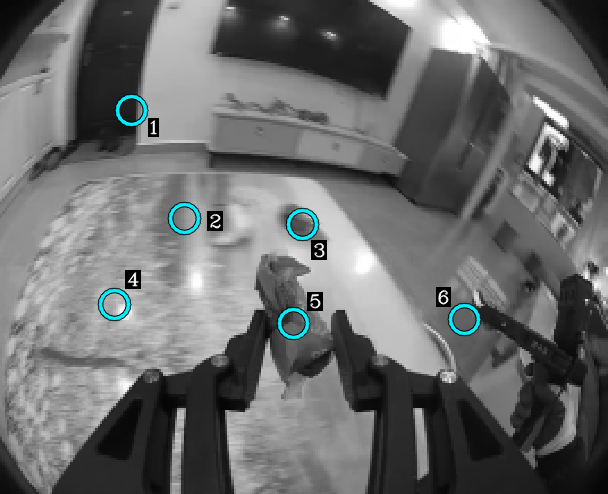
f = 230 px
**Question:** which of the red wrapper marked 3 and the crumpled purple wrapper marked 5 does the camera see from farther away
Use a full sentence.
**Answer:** Looking at the red wrapper marked 3 and the crumpled purple wrapper marked 5, the one further back is the red wrapper.

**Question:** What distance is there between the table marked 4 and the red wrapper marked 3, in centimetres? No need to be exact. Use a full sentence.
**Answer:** The actual distance between the table marked 4 and the red wrapper marked 3 is close to 29 centimetres.

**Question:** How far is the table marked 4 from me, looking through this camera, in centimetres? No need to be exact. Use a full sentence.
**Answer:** The camera sees the table marked 4 at a depth of 20 centimetres.

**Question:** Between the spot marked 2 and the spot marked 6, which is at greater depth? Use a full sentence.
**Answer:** Comparing how far the spot marked 2 and the spot marked 6 are from the camera, the farther is the spot marked 6.

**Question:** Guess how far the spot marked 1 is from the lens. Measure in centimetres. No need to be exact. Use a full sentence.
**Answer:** In this image, the depth of the spot marked 1 is roughly 148 centimetres.

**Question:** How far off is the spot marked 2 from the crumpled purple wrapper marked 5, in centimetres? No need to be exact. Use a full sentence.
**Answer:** The direct distance between the crumpled purple wrapper marked 5 and the spot marked 2 works out to 30 centimetres.

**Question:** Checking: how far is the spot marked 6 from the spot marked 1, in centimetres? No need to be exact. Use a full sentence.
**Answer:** Measured point to point, the spot marked 6 and the spot marked 1 are 318 centimetres apart.

